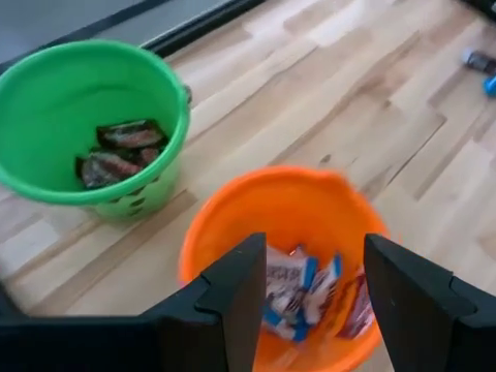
1. does the gripper's pointing line pass within 40 millimetres of the orange basket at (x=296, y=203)
True or false?
False
